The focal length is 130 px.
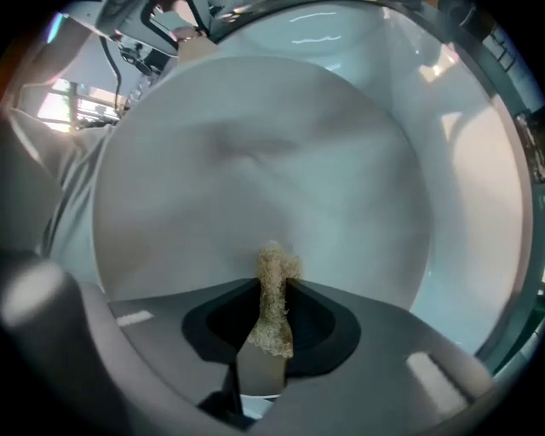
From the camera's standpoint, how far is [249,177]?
139mm

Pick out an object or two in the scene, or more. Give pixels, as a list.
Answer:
- pan [255,170]

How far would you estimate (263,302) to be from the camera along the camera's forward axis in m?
0.094

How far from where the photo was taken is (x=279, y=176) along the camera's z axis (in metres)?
0.142

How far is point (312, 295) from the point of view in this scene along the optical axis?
0.248 ft
